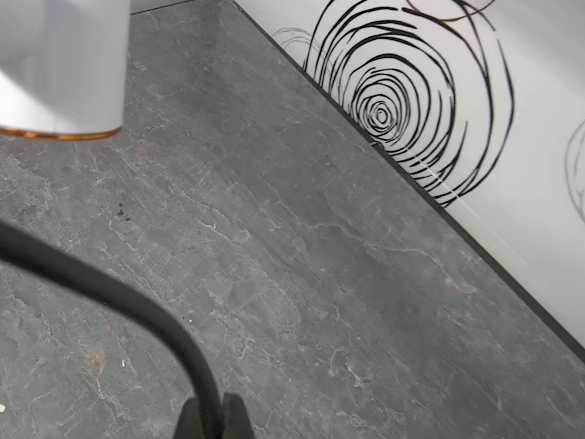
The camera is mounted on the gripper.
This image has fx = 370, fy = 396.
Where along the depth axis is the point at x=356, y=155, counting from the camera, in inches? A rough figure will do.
About 21 in.
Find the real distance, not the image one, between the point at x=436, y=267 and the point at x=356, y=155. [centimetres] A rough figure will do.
It comes to 17 cm.
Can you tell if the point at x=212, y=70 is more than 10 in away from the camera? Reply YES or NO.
YES
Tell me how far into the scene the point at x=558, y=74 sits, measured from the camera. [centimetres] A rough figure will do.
Estimated at 41 cm.
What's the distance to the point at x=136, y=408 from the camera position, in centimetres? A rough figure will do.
30 cm.
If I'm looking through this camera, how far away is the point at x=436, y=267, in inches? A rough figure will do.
Looks like 19 in.
